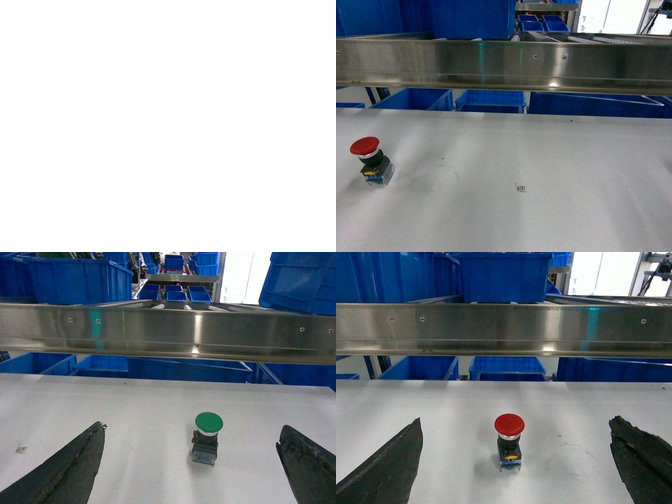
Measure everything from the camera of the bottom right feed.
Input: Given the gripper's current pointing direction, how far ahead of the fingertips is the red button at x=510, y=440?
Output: Approximately 13.6 cm.
